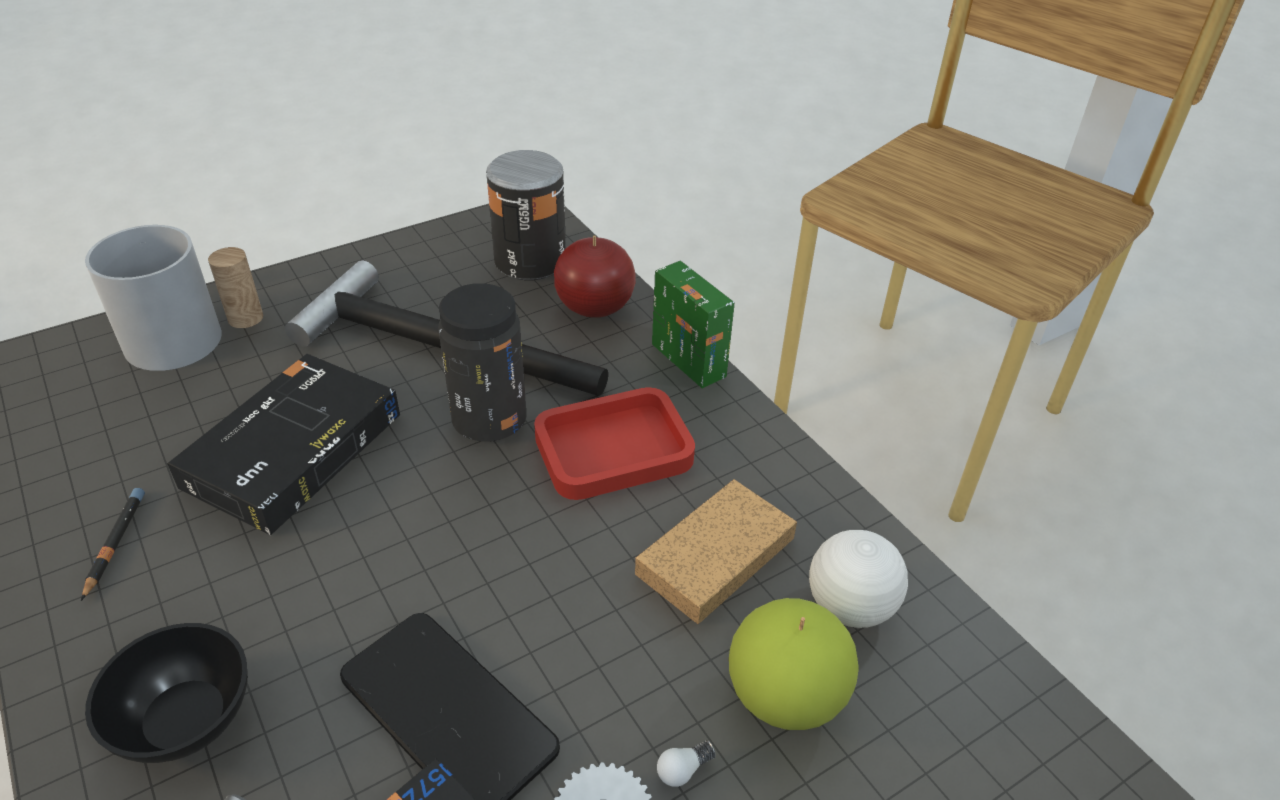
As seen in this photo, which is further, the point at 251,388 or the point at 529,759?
the point at 251,388

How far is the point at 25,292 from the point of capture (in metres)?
2.10

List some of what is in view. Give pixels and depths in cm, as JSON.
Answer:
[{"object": "box", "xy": [692, 323], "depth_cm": 83.8}, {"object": "pen", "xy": [112, 540], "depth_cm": 71.5}]

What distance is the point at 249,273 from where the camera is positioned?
89.5 centimetres

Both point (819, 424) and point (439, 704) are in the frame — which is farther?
point (819, 424)

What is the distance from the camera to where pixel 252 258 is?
87.09 inches

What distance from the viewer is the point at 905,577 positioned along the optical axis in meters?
0.66

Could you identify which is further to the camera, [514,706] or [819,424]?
[819,424]

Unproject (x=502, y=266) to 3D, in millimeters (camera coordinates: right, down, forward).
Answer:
(-139, -135, 981)

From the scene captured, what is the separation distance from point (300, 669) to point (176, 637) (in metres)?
0.08

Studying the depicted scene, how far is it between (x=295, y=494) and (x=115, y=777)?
0.23m

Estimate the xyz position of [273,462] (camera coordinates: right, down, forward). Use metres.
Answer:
(-0.281, 0.048, 0.747)

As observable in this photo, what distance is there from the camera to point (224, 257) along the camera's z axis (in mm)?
882

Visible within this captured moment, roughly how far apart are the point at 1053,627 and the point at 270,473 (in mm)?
1245

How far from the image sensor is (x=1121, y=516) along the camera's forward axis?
169.3cm

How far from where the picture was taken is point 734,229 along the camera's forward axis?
2352 millimetres

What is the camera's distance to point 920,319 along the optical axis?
2101mm

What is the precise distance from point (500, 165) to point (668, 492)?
0.37m
